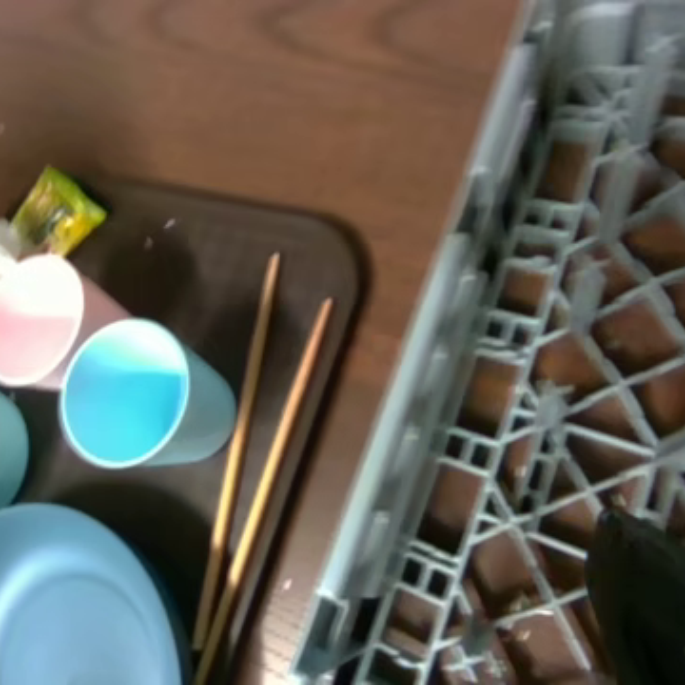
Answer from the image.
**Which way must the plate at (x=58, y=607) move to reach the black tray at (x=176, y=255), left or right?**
right

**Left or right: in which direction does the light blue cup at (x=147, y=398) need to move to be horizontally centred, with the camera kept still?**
right

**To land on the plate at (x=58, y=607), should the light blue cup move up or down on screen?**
down

